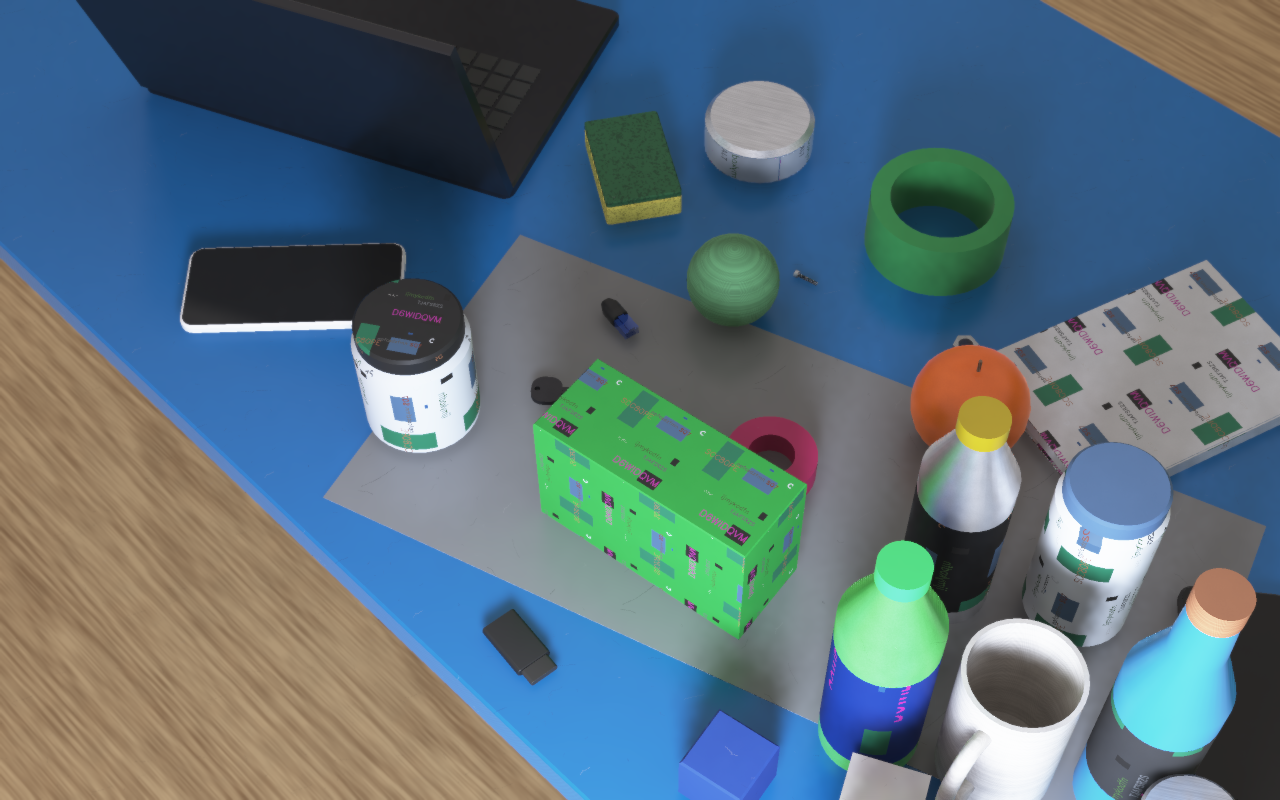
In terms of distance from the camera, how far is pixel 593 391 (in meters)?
1.08

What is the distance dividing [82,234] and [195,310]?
13.0 cm

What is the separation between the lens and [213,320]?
124.3 centimetres

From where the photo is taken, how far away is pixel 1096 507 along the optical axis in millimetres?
982

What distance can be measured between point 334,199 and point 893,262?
1.413 ft

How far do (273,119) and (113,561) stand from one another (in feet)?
3.47

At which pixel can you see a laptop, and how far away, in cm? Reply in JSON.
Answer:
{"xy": [375, 73], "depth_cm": 119.6}

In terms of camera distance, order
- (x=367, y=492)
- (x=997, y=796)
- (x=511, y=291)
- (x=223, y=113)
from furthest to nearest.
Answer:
(x=223, y=113)
(x=511, y=291)
(x=367, y=492)
(x=997, y=796)

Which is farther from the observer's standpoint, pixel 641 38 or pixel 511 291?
pixel 641 38

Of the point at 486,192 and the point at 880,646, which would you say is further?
the point at 486,192

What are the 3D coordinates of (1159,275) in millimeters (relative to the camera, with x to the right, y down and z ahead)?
(385, -92, 1272)

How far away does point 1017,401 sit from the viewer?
112.6 centimetres

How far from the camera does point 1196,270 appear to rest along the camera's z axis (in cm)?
125.5

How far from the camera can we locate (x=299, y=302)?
1.25 m

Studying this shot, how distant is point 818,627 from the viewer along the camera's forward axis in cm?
109.7

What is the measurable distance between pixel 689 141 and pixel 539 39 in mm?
163

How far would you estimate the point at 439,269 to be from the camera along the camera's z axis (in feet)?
4.20

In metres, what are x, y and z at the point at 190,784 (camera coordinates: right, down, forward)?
(-0.536, 0.459, 2.045)

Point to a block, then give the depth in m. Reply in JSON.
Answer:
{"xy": [728, 762], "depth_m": 0.997}
